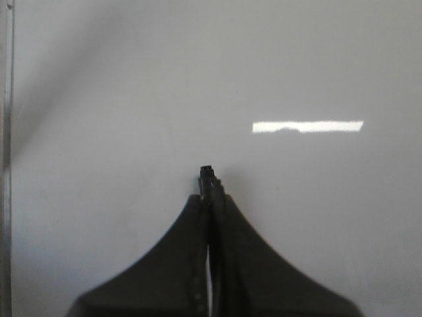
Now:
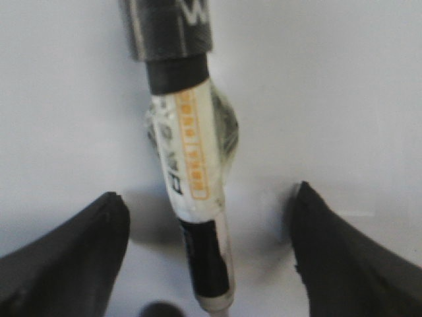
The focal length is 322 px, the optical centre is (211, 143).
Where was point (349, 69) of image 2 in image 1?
[255, 197]
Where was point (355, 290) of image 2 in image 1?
on the gripper
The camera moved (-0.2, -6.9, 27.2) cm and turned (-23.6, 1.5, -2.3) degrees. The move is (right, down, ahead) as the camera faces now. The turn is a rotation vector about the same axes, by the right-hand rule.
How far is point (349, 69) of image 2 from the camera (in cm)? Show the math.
In image 1: (255, 197)
Lens distortion: small
Without the rotation = (255, 197) rotated by (23.6, -1.5, 2.3) degrees = (247, 64)
Disparity in x = 247 - 349 = -102 px
Pixels from centre = 247 - 211 = 36 px
Depth = (focal length × move right - pixels from centre × move ahead) / disparity = (322 × (-0.2) - 36 × 27.2) / (-102) = (-64.4 - 979.2) / (-102) = -1043.6 / (-102) = 10.2 cm
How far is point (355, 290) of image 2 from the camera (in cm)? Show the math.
In image 1: it moves with the camera, so can't triangulate
Depth by eye ≈ 7.1 cm
